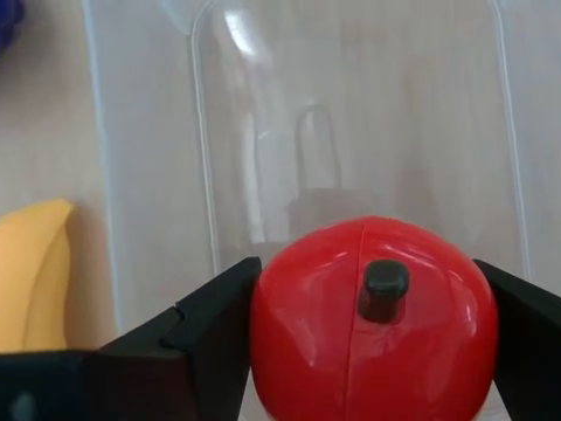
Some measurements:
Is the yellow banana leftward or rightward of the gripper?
left

